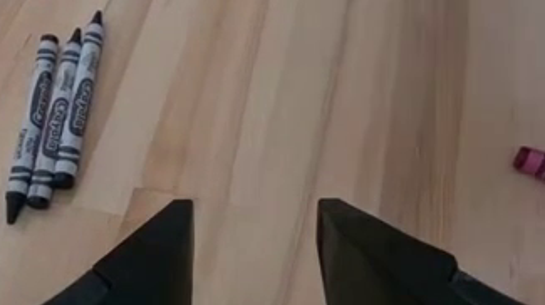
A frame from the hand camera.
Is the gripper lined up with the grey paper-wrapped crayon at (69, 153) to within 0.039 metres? Nope.
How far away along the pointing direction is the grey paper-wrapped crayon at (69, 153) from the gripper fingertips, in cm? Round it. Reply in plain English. Projected onto the approach axis, the distance from the fingertips to the grey paper-wrapped crayon at (69, 153) comes to 10 centimetres.
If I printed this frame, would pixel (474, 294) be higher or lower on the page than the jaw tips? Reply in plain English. In the frame, pixel (474, 294) appears lower than the jaw tips.
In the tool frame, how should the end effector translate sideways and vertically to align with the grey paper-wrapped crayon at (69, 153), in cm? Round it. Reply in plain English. To center the grey paper-wrapped crayon at (69, 153) on the tool axis, the gripper moves 7 centimetres to the left and 3 centimetres down.
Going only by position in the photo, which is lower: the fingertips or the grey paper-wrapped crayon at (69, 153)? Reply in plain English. In the photo, the fingertips appear lower than the grey paper-wrapped crayon at (69, 153).
